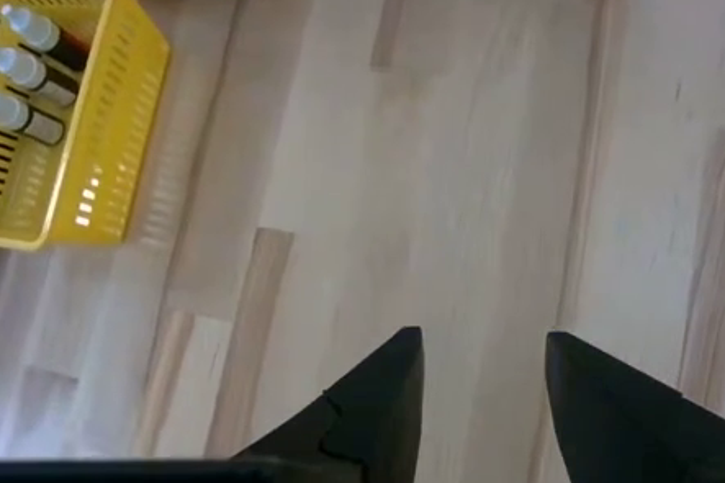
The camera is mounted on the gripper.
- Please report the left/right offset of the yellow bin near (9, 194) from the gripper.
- 273 millimeters left
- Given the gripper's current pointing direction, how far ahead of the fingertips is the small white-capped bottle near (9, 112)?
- Approx. 207 millimeters
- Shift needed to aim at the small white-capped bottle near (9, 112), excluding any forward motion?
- 251 millimeters left, 32 millimeters up
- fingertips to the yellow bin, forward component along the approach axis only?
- Approx. 218 millimeters
